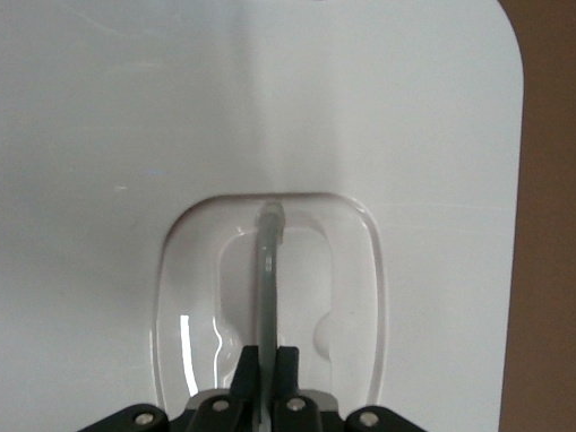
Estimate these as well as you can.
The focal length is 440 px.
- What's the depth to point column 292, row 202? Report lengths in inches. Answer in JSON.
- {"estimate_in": 7.1}
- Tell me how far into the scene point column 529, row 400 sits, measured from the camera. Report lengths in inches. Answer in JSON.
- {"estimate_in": 18.8}
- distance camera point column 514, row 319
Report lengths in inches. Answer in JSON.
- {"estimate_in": 18.0}
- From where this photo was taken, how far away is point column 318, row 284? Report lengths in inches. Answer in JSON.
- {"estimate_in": 7.3}
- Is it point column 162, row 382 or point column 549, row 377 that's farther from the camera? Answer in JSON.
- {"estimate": "point column 549, row 377"}
